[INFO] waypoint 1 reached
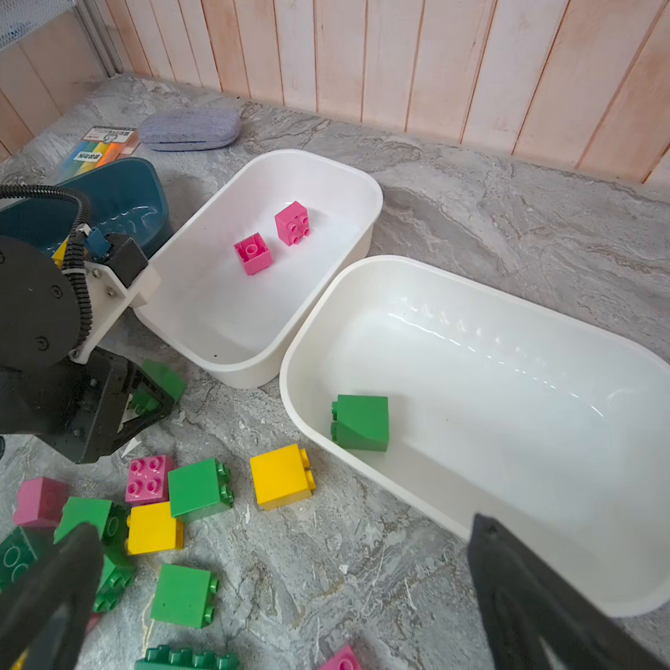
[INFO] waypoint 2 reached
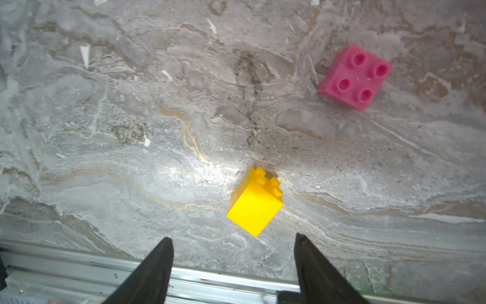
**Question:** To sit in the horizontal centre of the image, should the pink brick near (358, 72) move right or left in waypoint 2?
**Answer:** left

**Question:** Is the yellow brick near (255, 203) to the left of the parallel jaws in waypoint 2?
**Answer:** No.

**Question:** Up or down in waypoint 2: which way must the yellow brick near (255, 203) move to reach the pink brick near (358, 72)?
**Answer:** up

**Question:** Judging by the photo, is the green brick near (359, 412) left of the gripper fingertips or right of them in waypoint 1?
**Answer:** right

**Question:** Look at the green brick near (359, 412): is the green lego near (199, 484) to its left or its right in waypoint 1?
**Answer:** left

